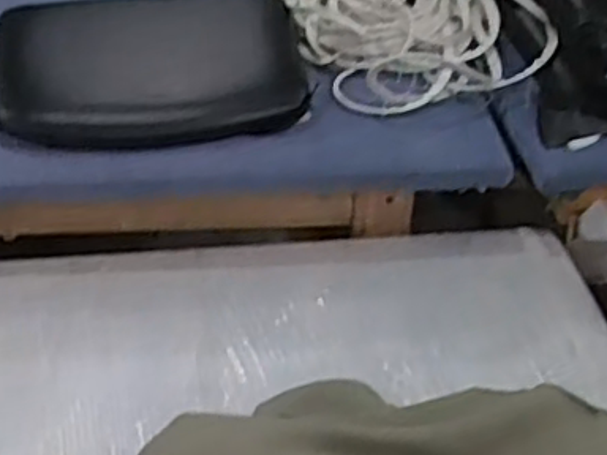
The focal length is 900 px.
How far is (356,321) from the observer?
45.28 inches

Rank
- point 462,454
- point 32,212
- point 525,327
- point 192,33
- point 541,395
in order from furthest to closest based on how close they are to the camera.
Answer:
point 192,33 > point 32,212 > point 525,327 > point 541,395 > point 462,454

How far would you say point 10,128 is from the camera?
1.23 meters

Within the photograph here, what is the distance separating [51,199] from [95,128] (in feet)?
0.39

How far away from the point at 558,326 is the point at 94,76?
73.8 centimetres

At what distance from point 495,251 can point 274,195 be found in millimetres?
321

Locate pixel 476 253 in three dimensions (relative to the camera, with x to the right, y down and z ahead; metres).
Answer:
(0.237, 0.036, 1.241)

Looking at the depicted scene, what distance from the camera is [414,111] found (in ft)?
4.30

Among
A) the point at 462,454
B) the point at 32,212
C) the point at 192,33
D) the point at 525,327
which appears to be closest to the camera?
the point at 462,454

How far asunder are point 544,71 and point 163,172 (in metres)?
0.57

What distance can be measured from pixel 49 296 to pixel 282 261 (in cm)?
32.7

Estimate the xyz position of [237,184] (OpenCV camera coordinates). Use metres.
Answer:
(-0.096, -0.063, 1.298)

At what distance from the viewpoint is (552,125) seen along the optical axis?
4.204 ft

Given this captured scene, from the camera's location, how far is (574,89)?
4.169ft

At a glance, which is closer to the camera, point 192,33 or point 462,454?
point 462,454

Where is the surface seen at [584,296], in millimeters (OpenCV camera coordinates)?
(364, 90, 1184)

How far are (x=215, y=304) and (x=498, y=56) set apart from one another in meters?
0.58

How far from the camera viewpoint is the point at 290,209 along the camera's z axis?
130.2 cm

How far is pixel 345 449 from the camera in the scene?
34.26 inches

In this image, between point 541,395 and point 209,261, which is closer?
point 541,395

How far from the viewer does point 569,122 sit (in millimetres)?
1268

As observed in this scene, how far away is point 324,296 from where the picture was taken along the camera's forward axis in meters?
1.20

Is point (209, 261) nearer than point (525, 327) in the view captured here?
No
